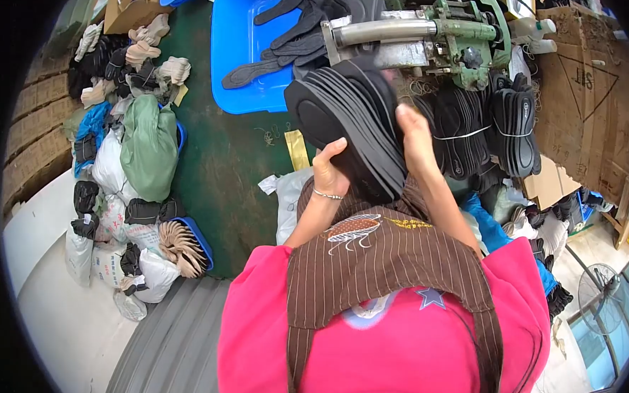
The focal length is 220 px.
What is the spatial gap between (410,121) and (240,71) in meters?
0.677

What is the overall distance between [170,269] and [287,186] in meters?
1.459

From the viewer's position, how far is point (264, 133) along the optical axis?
133.7 cm

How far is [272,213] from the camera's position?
1.613m

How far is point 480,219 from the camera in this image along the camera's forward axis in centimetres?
101.0

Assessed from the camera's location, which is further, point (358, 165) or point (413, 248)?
point (358, 165)

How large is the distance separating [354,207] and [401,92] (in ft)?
1.203

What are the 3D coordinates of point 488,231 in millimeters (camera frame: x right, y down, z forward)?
(978, 197, 932)

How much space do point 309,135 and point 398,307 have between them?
0.854 feet

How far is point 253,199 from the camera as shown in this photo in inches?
62.49

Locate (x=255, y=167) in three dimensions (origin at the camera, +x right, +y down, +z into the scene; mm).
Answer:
(-408, -200, 1461)

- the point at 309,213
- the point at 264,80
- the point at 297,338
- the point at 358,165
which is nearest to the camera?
the point at 297,338

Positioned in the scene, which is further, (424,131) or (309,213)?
(309,213)

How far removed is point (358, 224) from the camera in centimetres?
29.7

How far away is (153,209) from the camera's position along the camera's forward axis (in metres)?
1.506

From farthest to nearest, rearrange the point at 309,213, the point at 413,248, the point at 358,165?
the point at 309,213 > the point at 358,165 > the point at 413,248

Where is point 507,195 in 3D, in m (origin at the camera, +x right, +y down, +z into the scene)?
(1.264, -0.014, 1.016)

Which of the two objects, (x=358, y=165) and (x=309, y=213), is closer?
(x=358, y=165)

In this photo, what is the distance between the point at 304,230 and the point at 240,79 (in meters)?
0.650

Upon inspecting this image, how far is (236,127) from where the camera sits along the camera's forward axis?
136.8 centimetres

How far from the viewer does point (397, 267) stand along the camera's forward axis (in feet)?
0.643

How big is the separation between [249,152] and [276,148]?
0.203m

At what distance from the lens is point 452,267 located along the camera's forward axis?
0.193 meters
